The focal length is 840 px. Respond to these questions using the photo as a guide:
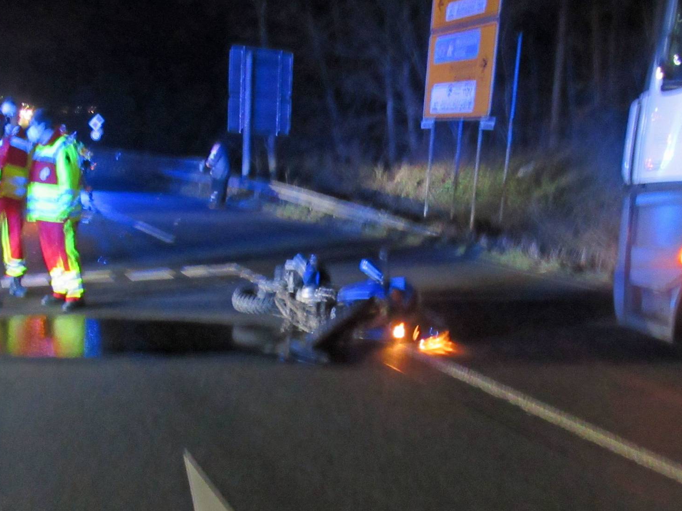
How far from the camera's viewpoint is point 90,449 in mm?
4757

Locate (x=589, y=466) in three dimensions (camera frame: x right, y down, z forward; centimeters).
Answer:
(140, 119, 472)

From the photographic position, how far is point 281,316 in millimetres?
7943

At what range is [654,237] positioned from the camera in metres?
6.63

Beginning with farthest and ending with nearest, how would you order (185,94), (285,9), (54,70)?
(54,70), (185,94), (285,9)

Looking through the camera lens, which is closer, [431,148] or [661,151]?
[661,151]

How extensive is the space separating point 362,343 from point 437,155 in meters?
16.9

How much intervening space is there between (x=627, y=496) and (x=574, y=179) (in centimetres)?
1325

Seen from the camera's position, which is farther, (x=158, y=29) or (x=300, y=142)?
(x=158, y=29)

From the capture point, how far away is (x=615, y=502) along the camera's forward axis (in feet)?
14.0

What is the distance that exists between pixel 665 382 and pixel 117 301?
5.38 m

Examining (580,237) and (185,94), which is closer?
(580,237)

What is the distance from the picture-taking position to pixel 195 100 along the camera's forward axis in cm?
4132

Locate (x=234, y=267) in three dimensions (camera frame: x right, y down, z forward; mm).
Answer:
(-1402, 154, 11096)

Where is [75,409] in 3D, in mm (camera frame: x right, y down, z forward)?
(-1704, 993, 5410)

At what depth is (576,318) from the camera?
8.61m

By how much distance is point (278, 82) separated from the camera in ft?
69.4

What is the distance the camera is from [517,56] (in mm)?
13985

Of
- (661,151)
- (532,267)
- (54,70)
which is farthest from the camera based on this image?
(54,70)

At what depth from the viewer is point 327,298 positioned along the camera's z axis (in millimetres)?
7221

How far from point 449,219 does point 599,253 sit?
4.10 metres

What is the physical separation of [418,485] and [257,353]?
277cm

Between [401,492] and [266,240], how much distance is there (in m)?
9.70
